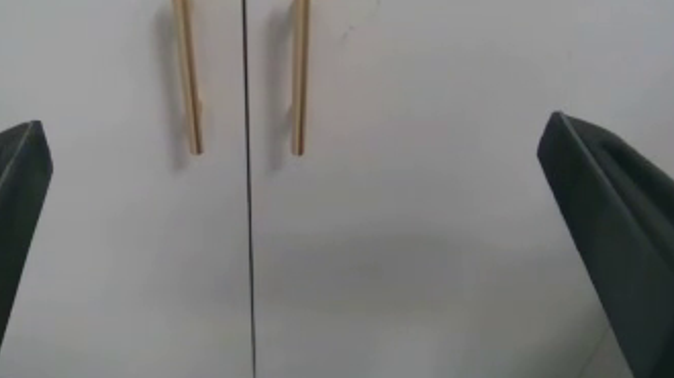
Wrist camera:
Range to the spot at pixel (442, 90)?

0.464 m

Tell me how far into the scene the spot at pixel (129, 7) sits, measured from the camera.

0.386 m

Compute the depth of the spot at pixel (487, 170) in camera coordinates.

0.528 m

In this picture, how far from the camera is the spot at pixel (640, 135)?

0.523 m

